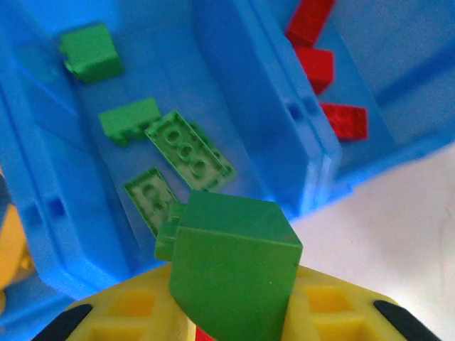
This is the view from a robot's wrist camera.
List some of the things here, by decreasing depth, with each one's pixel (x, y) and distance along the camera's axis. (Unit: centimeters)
- red toy brick: [310, 18], 27.5 cm
- red toy brick: [348, 123], 26.7 cm
- red toy brick: [318, 65], 25.9 cm
- blue plastic bin: [229, 67], 22.7 cm
- yellow toy brick: [15, 259], 20.3 cm

